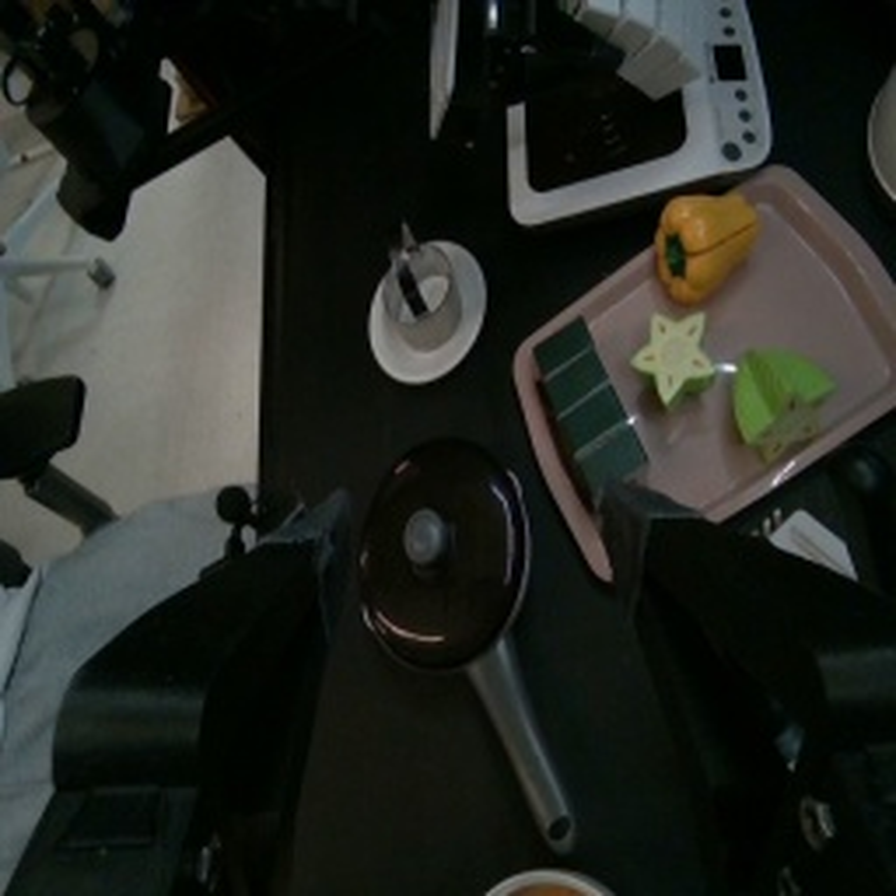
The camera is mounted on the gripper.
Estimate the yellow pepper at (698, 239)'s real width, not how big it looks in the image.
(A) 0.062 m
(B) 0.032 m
(A) 0.062 m

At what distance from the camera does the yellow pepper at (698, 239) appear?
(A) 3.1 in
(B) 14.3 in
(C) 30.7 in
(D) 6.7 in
(B) 14.3 in

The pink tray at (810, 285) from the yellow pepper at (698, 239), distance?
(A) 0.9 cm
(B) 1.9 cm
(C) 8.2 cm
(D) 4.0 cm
(C) 8.2 cm

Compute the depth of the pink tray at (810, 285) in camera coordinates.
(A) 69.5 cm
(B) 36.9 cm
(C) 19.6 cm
(B) 36.9 cm

